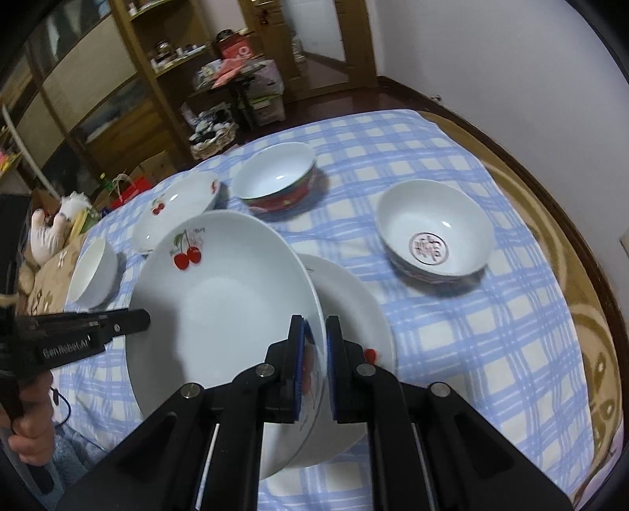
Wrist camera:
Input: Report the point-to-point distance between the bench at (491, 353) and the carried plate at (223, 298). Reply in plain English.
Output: The direct distance between the bench at (491, 353) and the carried plate at (223, 298) works out to 22.6 centimeters.
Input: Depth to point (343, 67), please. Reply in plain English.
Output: The estimated depth of point (343, 67) from the camera is 154.4 centimeters.
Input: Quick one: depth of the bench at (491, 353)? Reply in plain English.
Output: Measured from the camera, the bench at (491, 353) is 15.7 centimeters away.
